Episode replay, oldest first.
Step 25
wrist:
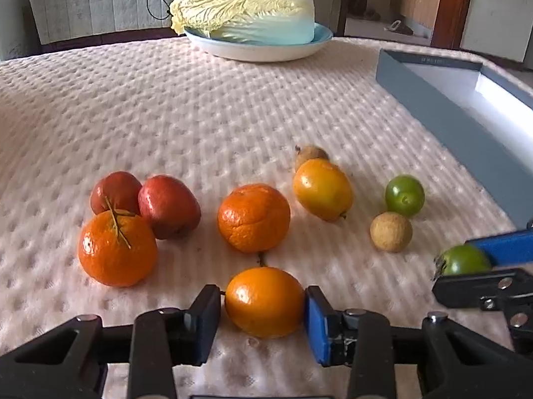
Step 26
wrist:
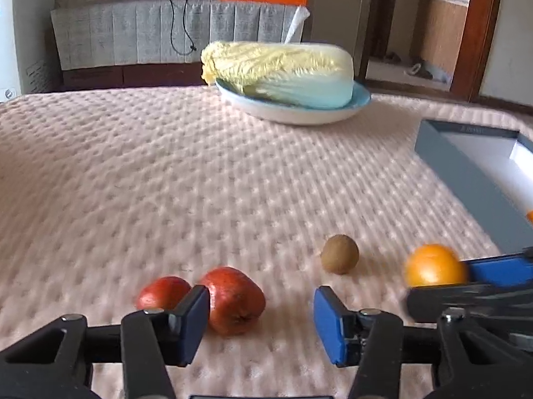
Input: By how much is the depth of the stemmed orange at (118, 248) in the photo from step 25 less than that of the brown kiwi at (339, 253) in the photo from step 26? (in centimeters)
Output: 7 cm
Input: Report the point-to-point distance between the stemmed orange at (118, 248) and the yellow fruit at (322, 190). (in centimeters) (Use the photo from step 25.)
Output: 12 cm
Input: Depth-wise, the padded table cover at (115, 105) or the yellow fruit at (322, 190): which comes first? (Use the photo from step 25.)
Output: the yellow fruit
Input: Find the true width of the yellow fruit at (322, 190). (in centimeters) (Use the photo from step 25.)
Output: 4 cm
